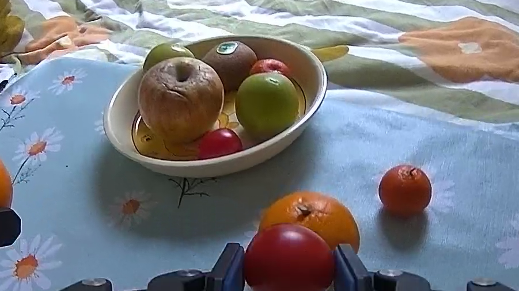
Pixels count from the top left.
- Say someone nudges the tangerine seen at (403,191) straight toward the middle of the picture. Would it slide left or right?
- Left
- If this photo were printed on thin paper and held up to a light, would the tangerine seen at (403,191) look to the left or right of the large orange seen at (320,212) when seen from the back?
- Left
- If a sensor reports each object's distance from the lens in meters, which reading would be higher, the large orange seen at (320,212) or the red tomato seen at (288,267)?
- The large orange
